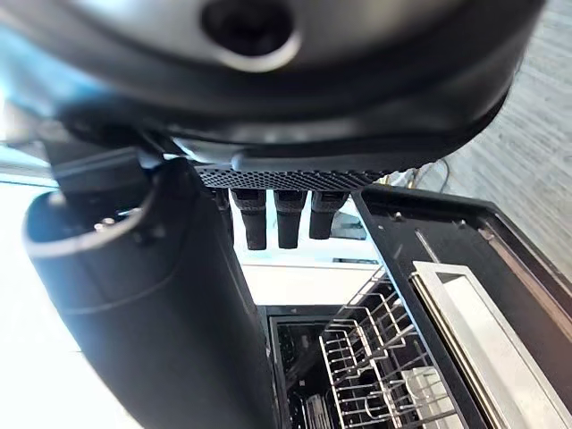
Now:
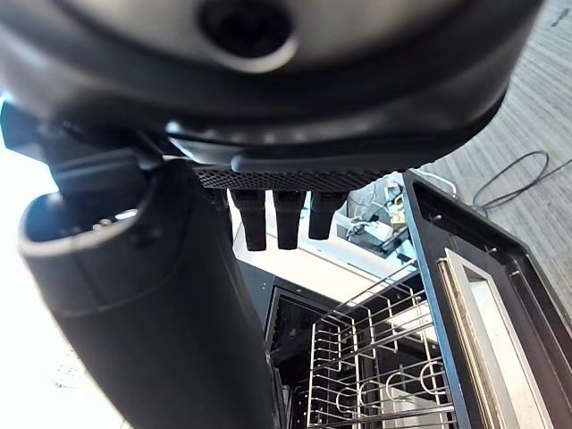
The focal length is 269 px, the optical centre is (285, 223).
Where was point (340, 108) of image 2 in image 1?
on the gripper
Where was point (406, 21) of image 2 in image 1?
on the gripper
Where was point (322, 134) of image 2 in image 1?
on the gripper
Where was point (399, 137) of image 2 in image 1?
on the gripper
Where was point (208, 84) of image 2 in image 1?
on the gripper
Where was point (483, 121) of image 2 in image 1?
on the gripper
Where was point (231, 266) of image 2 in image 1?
on the gripper
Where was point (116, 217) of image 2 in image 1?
moved
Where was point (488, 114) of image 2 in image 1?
on the gripper
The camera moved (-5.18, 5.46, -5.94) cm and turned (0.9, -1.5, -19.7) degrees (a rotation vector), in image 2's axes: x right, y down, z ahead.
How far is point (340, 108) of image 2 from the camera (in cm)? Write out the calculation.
In image 1: it moves with the camera, so can't triangulate
Depth ~ 4.9 cm
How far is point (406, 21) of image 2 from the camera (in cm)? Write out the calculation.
In image 1: it moves with the camera, so can't triangulate
Depth ~ 3.8 cm
